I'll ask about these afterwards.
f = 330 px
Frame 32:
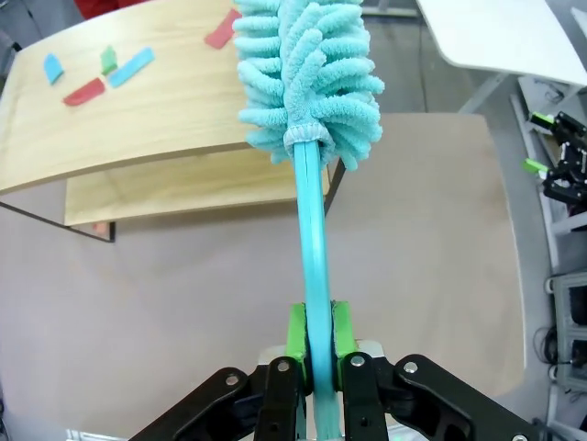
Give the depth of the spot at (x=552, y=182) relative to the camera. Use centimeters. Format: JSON {"result_cm": 37.9}
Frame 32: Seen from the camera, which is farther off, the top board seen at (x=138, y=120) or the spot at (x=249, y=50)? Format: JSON {"result": "top board seen at (x=138, y=120)"}
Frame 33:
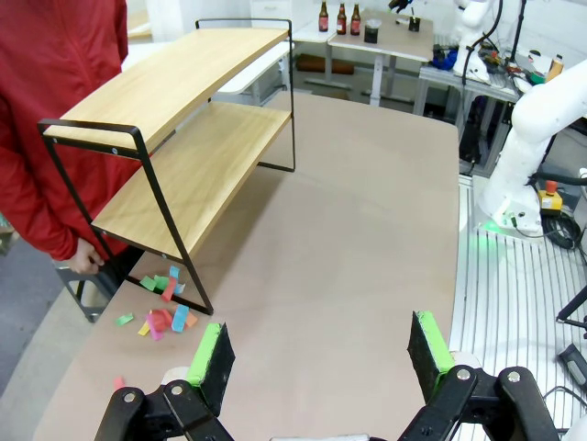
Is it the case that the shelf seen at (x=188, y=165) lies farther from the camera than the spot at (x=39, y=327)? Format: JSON {"result": false}
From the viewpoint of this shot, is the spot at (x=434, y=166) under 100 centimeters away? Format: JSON {"result": true}
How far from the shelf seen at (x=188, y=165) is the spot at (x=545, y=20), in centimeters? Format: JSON {"result_cm": 380.4}
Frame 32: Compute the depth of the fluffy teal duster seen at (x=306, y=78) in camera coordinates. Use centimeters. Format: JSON {"result_cm": 11.5}
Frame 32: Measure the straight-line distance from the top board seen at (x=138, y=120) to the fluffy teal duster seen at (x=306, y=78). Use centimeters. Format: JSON {"result_cm": 19.7}
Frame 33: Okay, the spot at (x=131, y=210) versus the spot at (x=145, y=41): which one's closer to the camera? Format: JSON {"result": "spot at (x=131, y=210)"}
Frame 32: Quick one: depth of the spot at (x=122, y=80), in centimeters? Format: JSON {"result_cm": 25.8}
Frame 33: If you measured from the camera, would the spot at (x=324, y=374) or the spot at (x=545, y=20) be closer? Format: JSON {"result": "spot at (x=324, y=374)"}
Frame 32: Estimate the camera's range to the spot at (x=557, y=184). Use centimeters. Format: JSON {"result_cm": 37.8}
